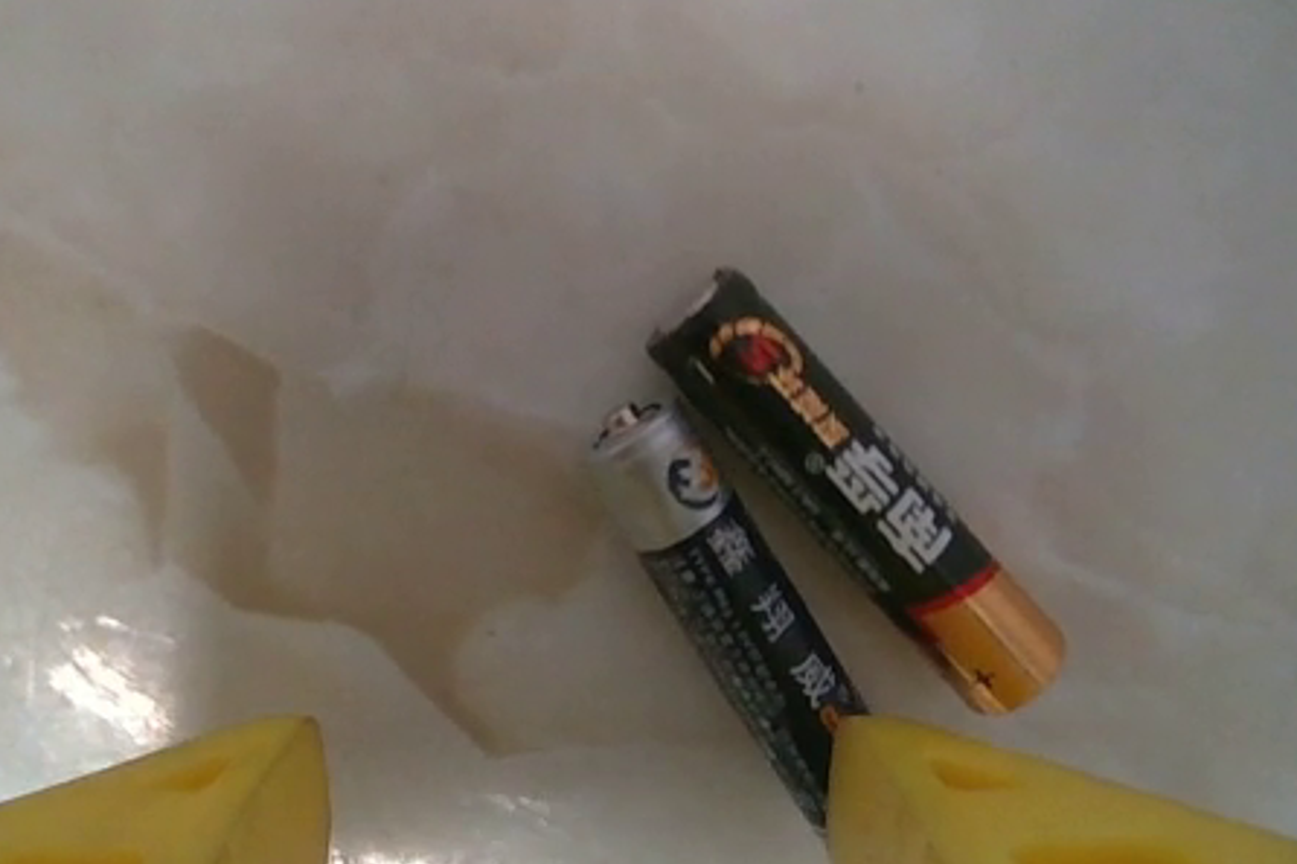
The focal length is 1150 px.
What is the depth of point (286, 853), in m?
0.08
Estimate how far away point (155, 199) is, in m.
0.10
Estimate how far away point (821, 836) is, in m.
0.10
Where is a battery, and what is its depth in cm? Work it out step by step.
Location: (737, 359)
Edges: (688, 309), (1040, 690)
Apparent size = √((1040 - 688)² + (690 - 309)²) = 519 px
Real size ≈ 4.3 cm
Distance from the camera = focal length · real size / apparent size = 1150 · 4.3 / 519 = 9.5 cm
